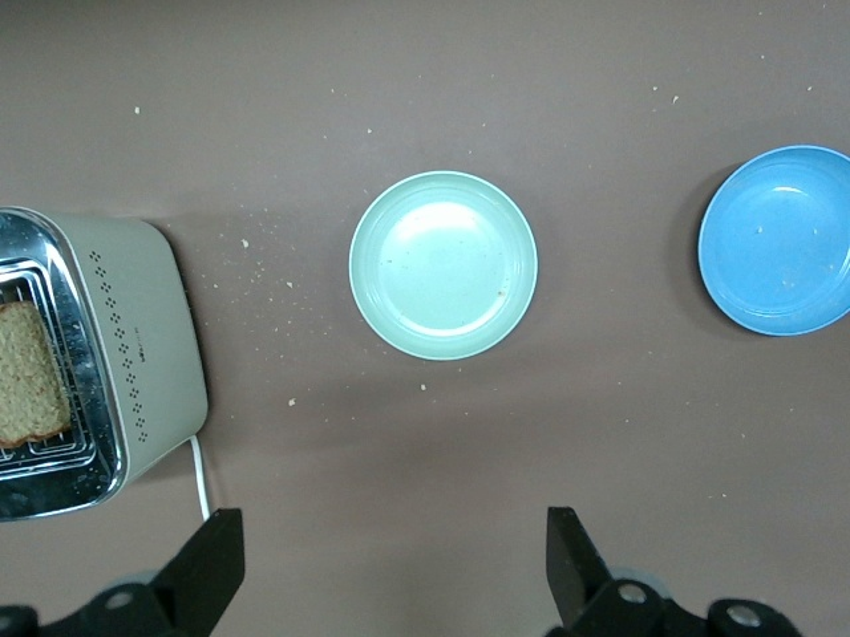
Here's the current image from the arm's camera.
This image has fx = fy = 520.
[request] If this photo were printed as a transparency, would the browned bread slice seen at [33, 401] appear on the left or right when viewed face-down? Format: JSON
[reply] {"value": "right"}
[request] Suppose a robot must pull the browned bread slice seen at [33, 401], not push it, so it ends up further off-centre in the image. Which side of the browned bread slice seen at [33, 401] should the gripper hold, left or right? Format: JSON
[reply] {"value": "left"}
